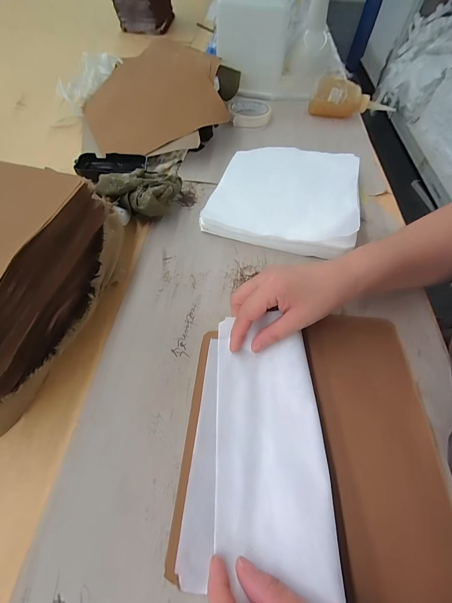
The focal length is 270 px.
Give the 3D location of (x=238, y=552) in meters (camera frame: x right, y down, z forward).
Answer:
(0.009, 0.183, 0.199)

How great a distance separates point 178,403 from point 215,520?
97 mm

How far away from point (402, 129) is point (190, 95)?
2.211m

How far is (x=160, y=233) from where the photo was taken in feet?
1.298

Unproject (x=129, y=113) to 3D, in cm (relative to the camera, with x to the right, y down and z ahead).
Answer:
(-22.8, -44.4, 64.8)

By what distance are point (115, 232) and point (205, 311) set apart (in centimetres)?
14.3

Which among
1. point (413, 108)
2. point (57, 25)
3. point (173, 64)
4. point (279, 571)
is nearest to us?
point (279, 571)

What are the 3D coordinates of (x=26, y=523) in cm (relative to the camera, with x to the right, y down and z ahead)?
(-15.7, 17.5, 21.6)

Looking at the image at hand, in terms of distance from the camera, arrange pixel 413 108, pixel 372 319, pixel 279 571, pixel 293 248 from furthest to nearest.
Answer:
pixel 413 108, pixel 293 248, pixel 372 319, pixel 279 571

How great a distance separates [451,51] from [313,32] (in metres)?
2.133

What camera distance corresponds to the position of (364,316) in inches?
12.74

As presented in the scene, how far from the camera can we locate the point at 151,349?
0.291m

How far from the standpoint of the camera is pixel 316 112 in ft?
1.973

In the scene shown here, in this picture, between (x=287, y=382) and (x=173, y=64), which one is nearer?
(x=287, y=382)

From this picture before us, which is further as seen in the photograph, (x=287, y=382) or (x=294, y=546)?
(x=287, y=382)

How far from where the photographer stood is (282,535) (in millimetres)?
202

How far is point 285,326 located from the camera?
10.63 inches

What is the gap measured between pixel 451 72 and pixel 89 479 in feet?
8.755

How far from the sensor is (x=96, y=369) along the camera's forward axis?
27.5 cm

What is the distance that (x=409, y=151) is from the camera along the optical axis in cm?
188.4

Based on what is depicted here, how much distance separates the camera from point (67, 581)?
196mm

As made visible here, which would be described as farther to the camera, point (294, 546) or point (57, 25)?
point (57, 25)

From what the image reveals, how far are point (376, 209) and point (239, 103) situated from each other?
16.09 inches
